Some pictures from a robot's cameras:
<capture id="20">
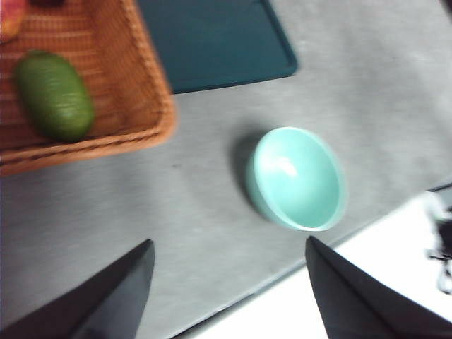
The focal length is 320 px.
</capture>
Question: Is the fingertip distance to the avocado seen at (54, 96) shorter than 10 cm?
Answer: no

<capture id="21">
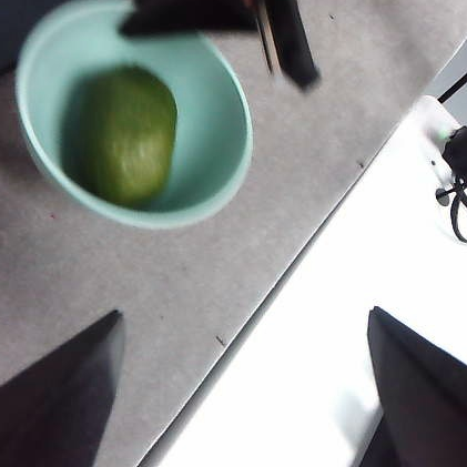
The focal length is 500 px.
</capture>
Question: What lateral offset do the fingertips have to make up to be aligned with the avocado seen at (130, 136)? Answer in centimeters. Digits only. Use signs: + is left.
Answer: 6

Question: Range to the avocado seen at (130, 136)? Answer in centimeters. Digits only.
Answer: 27

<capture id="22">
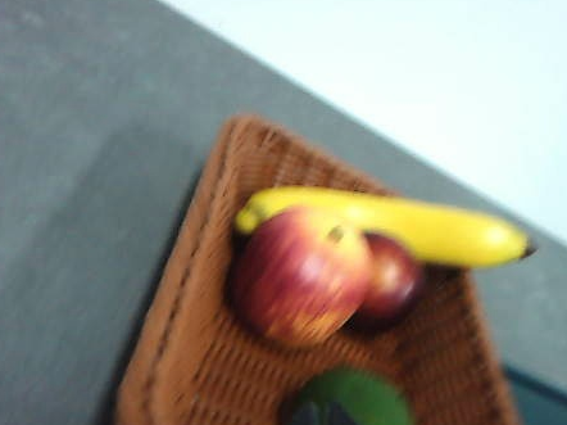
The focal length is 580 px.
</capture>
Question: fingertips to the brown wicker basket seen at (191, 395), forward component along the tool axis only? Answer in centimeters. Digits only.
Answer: 13

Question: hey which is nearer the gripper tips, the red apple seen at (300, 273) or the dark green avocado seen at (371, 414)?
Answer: dark green avocado

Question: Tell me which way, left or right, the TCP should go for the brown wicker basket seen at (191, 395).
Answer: left

